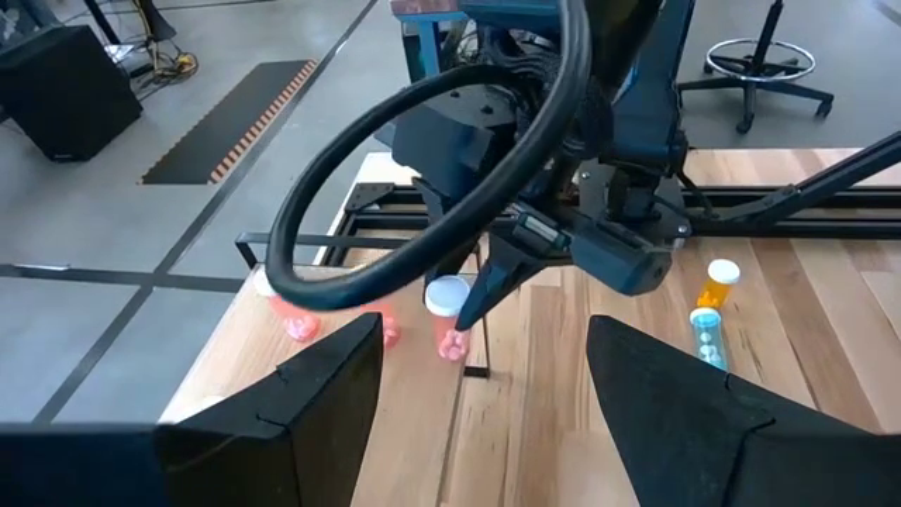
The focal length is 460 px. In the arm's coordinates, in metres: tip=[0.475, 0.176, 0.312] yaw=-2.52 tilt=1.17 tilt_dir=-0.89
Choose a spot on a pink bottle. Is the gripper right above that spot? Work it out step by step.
Pink bottle: at (448, 288)
Spot straight below the gripper: below the picture
Error right in the picture ≈ -0.030 m
Error up in the picture ≈ 0.126 m
Picture right, in the arm's axes = (cos(yaw), sin(yaw)) = (cos(-2.52), sin(-2.52)) = (-0.813, -0.582)
Picture up, in the arm's axes = (-sin(yaw), cos(yaw)) = (0.582, -0.813)
Move = error right × picture right + error up × picture up = -0.030 × (-0.813, -0.582) + 0.126 × (0.582, -0.813) = (0.098, -0.085) m
New position = tip + move = (0.475, 0.176) + (0.098, -0.085) = (0.573, 0.091) m
Length of the move = √(0.098² + (-0.085)²) = 0.130 m
Lined up (within 0.02 m)? 0.130 ≥ 0.02, so no
